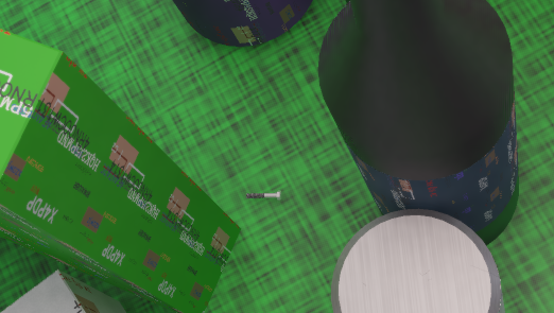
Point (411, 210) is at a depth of 20.7 inches.
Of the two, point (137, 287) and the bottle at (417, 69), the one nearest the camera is the bottle at (417, 69).
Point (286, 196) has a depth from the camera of 25.7 inches.
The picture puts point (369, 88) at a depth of 16.9 inches.
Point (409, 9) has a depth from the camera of 15.0 inches.
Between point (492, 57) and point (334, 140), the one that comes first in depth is point (492, 57).
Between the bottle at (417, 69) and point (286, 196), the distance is 9.7 inches.
